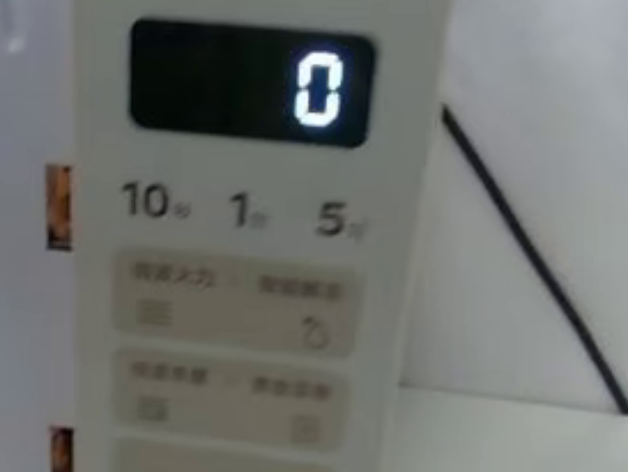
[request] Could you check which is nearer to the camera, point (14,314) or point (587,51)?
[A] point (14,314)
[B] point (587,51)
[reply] [A]
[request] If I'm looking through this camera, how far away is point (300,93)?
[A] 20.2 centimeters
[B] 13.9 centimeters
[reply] [A]
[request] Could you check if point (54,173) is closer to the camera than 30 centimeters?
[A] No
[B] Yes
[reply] [B]
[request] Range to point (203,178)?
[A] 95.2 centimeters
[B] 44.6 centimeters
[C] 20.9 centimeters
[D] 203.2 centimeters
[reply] [C]
